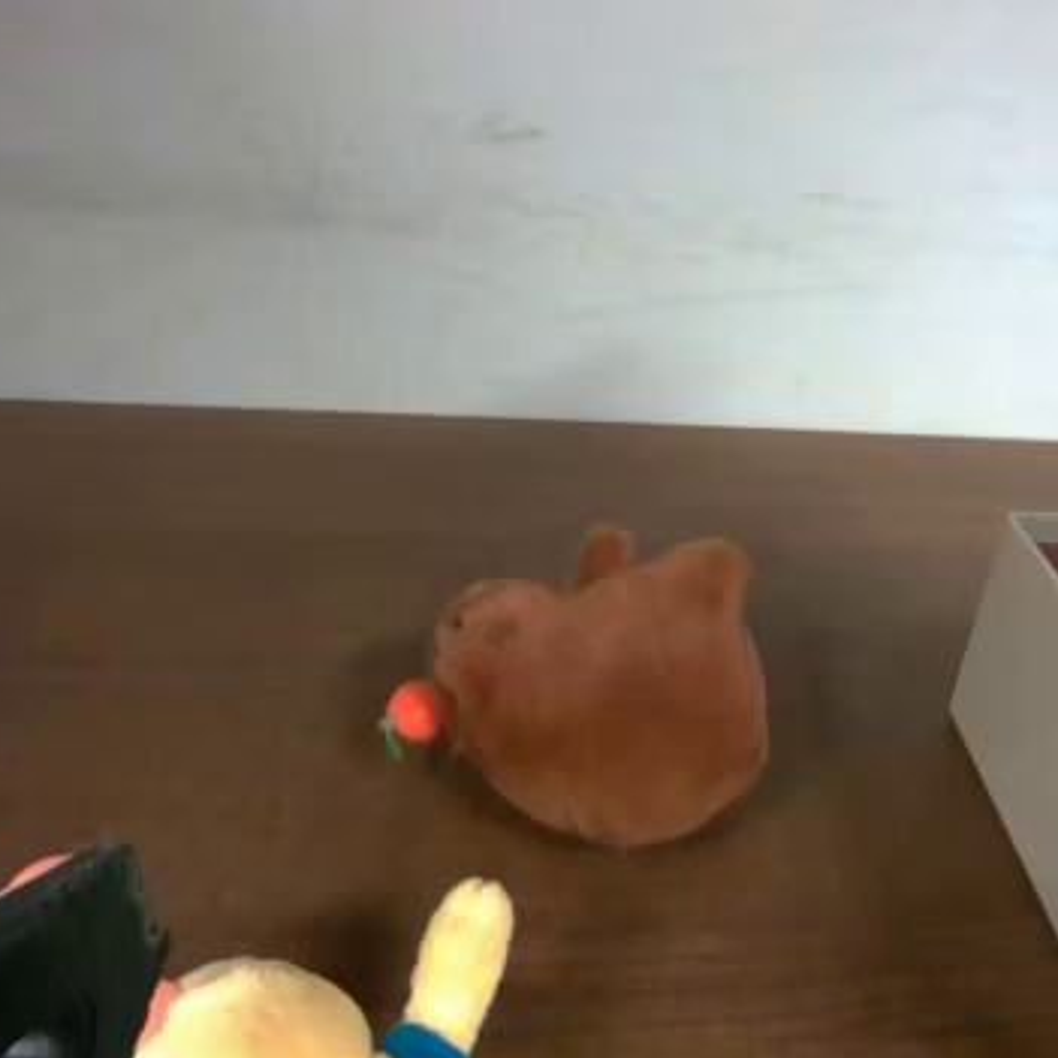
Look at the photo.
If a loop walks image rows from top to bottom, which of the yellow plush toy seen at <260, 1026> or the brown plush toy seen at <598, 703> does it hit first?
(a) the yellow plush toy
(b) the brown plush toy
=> b
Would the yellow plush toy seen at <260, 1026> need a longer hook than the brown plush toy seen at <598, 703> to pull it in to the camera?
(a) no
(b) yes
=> a
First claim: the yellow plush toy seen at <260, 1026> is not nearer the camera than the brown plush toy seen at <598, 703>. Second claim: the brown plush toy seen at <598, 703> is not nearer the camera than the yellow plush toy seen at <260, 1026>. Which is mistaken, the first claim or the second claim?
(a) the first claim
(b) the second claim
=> a
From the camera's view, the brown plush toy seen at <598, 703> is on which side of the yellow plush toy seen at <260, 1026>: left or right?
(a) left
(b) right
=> b
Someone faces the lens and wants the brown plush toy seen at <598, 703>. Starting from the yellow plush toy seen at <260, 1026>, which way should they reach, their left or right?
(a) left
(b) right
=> a
